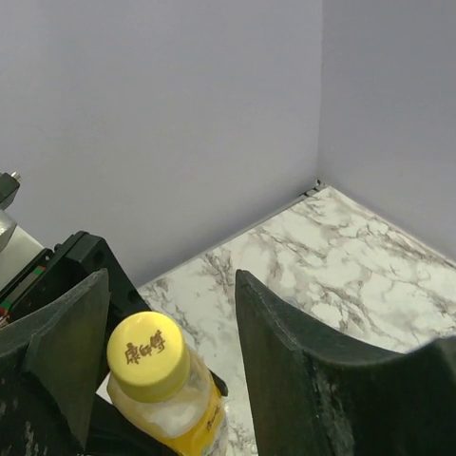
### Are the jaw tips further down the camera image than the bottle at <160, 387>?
no

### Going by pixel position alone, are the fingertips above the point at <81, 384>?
yes

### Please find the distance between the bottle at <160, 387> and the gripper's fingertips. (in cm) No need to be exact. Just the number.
4

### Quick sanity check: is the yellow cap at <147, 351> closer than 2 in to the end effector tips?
yes

